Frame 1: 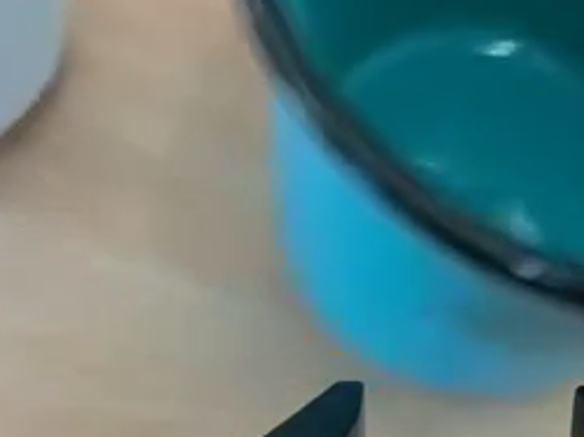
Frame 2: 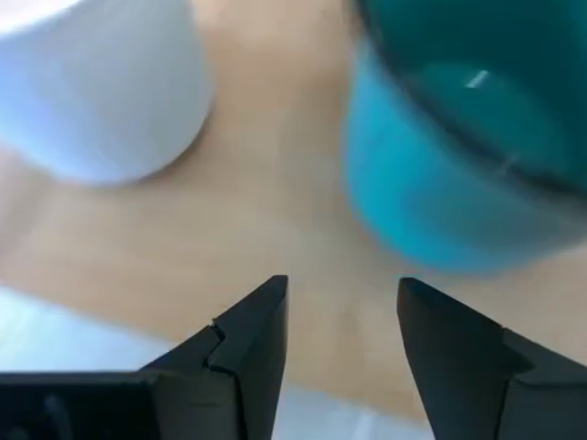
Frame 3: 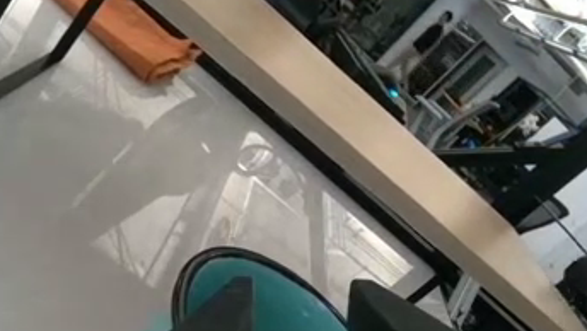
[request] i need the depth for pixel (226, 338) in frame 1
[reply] Seen from the camera, pixel (226, 338) in frame 1 lies at a depth of 7.0 inches.
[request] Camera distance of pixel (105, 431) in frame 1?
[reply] Pixel (105, 431) in frame 1 sits 6.6 inches from the camera.
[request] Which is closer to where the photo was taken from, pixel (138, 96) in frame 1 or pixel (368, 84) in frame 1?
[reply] Of the two, pixel (138, 96) in frame 1 and pixel (368, 84) in frame 1, the one nearest the camera is pixel (368, 84) in frame 1.
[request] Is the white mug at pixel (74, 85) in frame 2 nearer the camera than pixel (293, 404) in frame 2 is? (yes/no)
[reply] yes
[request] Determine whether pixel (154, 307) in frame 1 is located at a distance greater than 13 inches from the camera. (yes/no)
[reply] no
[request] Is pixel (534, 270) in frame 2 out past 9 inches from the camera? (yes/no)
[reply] no
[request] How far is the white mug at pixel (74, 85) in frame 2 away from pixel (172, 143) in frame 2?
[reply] The Euclidean distance from the white mug at pixel (74, 85) in frame 2 to pixel (172, 143) in frame 2 measures 2.0 inches.
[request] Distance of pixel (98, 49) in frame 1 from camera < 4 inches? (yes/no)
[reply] no
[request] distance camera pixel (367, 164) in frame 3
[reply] Measured from the camera, pixel (367, 164) in frame 3 is 10.9 inches away.
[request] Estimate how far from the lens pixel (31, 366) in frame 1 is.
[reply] The camera's distance to pixel (31, 366) in frame 1 comes out to 6.8 inches.
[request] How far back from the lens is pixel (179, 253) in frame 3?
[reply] The z-distance from the camera to pixel (179, 253) in frame 3 is 14.3 inches.
